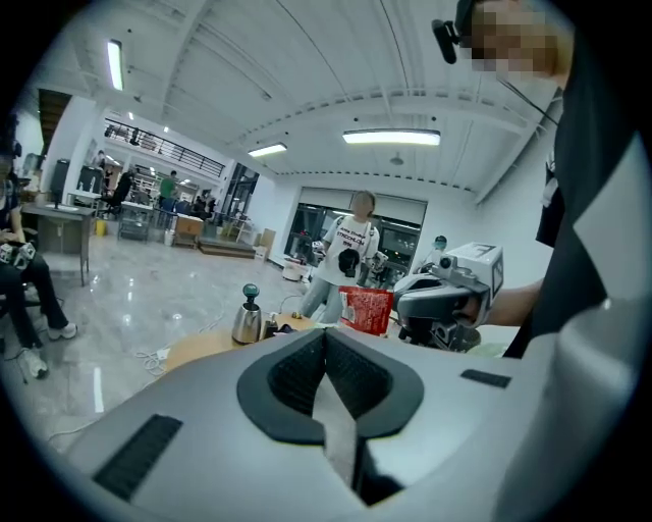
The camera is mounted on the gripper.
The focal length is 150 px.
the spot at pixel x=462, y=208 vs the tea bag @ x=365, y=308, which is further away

spot at pixel x=462, y=208

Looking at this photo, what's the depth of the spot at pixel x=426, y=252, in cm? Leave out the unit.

267

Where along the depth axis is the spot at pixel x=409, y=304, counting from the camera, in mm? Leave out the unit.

154

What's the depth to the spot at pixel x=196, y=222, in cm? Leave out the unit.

303

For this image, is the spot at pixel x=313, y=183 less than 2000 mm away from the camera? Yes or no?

no

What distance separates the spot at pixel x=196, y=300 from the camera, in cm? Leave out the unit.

151

